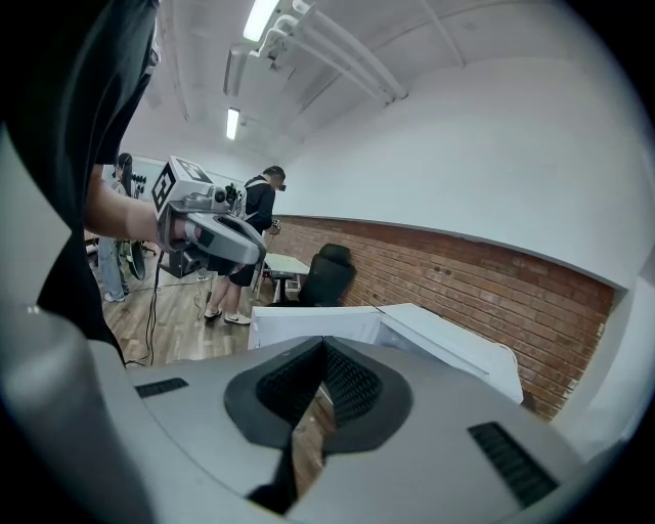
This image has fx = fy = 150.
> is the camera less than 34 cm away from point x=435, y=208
Nope
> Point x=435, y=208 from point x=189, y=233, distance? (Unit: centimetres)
110.6 cm
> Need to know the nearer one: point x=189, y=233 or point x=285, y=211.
Point x=189, y=233
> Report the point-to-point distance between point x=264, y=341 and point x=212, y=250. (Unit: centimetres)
20.3 cm
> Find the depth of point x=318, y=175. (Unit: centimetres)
199.2 cm
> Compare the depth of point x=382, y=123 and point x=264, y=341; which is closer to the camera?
Point x=264, y=341
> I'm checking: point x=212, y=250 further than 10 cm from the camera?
Yep
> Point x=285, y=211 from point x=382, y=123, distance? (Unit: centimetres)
213.3 cm
